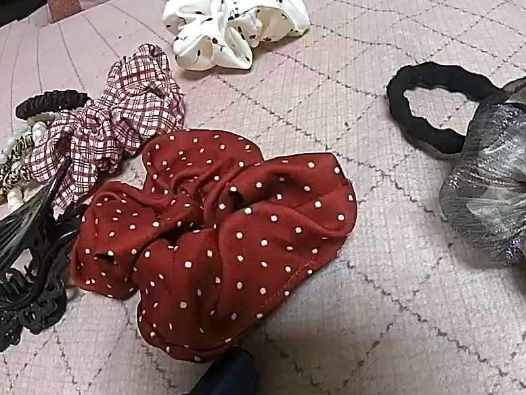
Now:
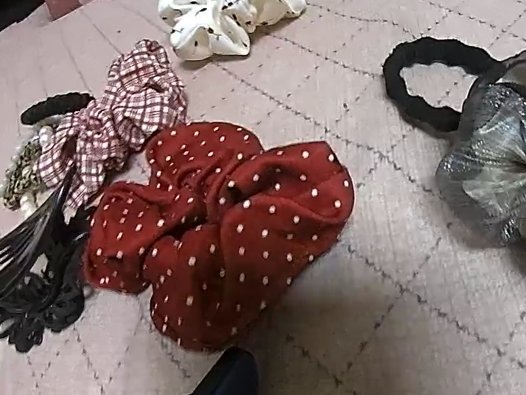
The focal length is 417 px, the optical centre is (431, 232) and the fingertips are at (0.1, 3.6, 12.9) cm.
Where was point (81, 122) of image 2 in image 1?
[77, 120]
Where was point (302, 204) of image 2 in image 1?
[306, 214]
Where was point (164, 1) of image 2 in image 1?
[170, 8]
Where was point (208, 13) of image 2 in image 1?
[214, 24]
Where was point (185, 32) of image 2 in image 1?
[189, 40]
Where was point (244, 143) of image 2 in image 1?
[245, 153]
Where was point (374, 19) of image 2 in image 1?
[378, 43]
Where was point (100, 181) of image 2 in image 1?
[92, 182]
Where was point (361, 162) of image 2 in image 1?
[362, 180]
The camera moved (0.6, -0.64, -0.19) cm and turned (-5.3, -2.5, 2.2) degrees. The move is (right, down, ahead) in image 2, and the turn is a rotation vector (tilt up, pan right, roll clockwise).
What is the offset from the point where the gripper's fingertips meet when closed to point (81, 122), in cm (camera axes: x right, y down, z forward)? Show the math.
In image 1: (77, 120)
Lens distortion: too large to triangulate
Depth by eye ≈ 14.5 cm
Right of the camera ≈ -17.2 cm
Down from the camera ≈ -5.4 cm
Offset = (right, down, depth) - fingertips = (-17.2, -5.4, 14.5) - (0.1, 3.6, 12.9) = (-17.3, -9.0, 1.6) cm
Between the fingers? no
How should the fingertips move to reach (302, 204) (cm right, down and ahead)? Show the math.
In image 1: (306, 214)
Lens distortion: small
Corrected for the turn = (306, 214) rotated by (5.3, 2.5, -2.2) degrees = (323, 180)
Shift in y = 180 - 204 = -24 px
Pixels from centre = 180 - 232 = -52 px
Depth = (focal length · move down - pixels from centre · move ahead) / shift = (417 · (-0.64) - (-52) · (-0.19)) / (-24) = (-266.88 - 9.88) / (-24) = -276.76 / (-24) = 11.5 cm
Right of the camera = (x - centre x) · depth / focal length = (302 - 431) · 11.5 / 417 = -3.6 cm
Down from the camera = (y - centre y) · depth / focal length = (204 - 232) · 11.5 / 417 = -0.8 cm
Offset = (right, down, depth) - fingertips = (-3.6, -0.8, 11.5) - (0.1, 3.6, 12.9) = (-3.7, -4.4, -1.4) cm
Between the fingers? no
